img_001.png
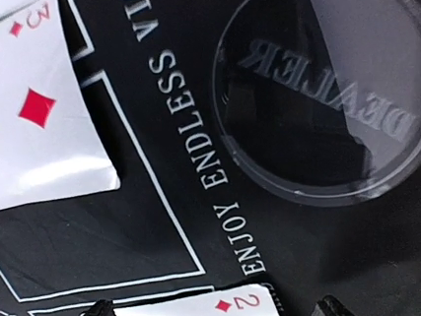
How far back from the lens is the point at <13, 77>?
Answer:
8.9 cm
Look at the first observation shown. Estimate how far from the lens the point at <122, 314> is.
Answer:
12.0 cm
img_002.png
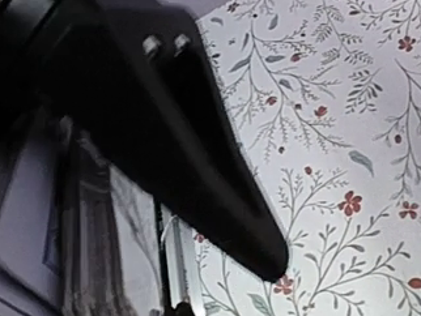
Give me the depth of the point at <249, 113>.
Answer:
43.6 cm
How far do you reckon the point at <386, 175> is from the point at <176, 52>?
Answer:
25.4 cm
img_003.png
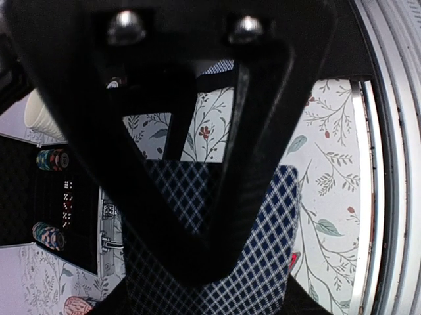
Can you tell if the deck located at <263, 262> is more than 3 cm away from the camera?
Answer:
yes
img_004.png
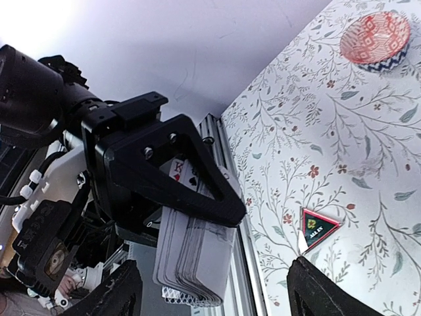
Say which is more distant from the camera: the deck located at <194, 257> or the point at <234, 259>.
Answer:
the point at <234, 259>
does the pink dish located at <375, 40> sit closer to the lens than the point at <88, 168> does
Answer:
no
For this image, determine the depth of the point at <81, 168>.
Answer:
13.6 cm
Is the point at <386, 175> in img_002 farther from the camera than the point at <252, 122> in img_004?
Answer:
no
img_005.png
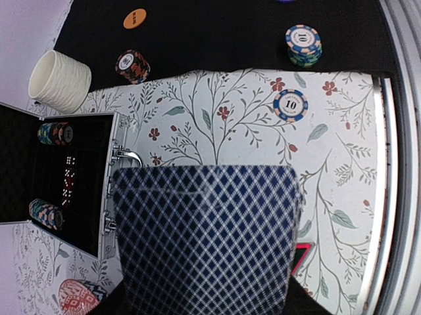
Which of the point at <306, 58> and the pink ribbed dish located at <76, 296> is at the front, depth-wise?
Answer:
the point at <306, 58>
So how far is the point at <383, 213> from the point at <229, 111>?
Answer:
22.5 cm
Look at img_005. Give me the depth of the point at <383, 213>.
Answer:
20.3 cm
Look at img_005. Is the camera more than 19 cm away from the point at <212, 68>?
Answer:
yes
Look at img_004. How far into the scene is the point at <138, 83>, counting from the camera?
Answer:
61.6 cm
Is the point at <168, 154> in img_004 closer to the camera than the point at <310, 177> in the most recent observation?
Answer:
yes
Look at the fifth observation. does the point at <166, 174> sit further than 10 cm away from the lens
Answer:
no
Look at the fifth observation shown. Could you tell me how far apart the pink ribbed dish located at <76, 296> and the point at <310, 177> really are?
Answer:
38.0 cm
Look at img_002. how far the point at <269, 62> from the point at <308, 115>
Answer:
9.4 cm
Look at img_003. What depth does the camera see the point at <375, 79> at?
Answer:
22.5 cm
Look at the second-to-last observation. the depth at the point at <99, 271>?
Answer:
83.5 cm
